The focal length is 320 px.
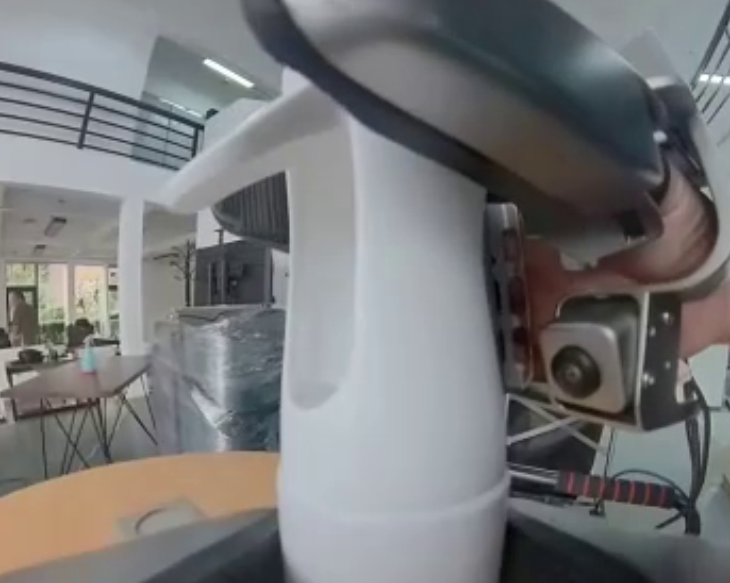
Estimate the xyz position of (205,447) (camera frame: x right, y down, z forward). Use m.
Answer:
(-0.836, 0.782, 1.441)

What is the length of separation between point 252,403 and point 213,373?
24.0cm

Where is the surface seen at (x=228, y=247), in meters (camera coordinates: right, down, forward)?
(-1.678, -0.562, 3.858)

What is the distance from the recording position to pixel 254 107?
179.67 inches

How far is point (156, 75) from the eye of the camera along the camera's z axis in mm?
5692

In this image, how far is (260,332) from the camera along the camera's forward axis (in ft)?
5.330

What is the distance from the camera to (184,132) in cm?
513.4

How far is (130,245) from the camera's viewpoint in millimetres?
4294

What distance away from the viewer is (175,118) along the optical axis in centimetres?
494.1

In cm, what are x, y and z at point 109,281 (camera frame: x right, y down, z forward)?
(-746.8, -48.1, 816.4)

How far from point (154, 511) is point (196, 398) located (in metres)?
1.131

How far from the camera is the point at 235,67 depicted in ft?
19.107

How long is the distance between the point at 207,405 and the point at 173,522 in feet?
3.669

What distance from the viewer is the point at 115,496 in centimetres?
58.7

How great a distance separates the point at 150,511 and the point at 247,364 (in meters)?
1.093

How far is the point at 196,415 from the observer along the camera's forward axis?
58.03 inches
